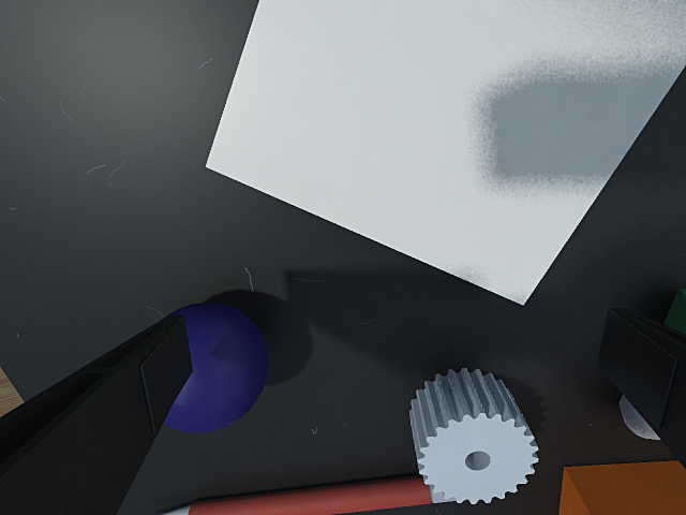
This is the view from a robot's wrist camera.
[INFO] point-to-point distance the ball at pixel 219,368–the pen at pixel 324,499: 8.9 cm
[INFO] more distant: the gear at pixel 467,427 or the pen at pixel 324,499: the pen
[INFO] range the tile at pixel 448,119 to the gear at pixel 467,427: 9.5 cm
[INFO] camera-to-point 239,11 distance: 11.7 cm
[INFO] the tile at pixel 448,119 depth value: 11.7 cm
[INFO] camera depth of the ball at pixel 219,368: 11.8 cm
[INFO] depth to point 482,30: 10.9 cm
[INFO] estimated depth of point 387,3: 10.7 cm
